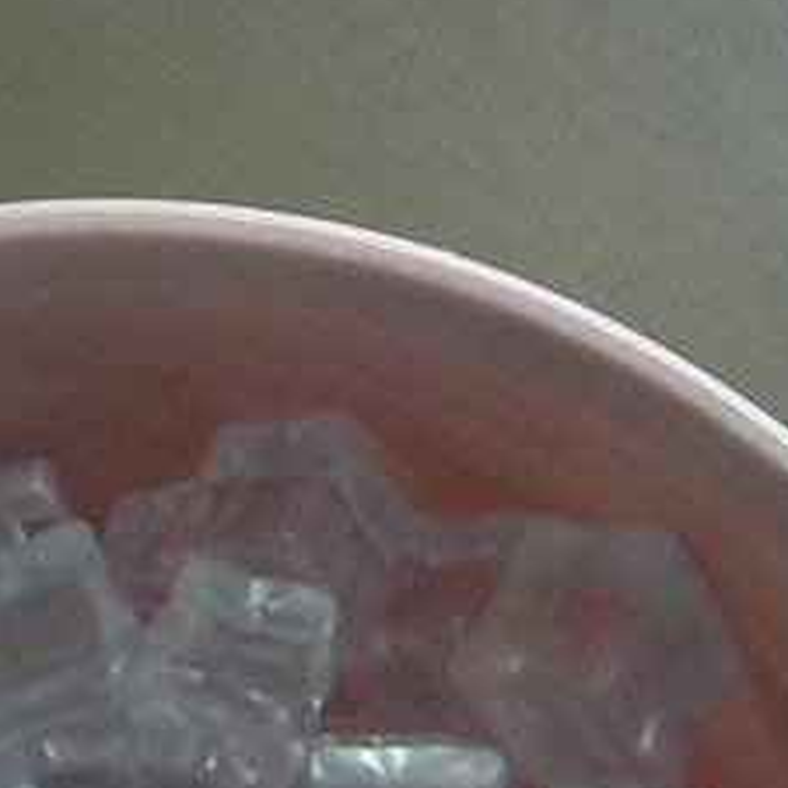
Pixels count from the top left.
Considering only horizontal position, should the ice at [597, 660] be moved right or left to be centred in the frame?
left

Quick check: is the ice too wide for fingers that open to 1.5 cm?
Yes

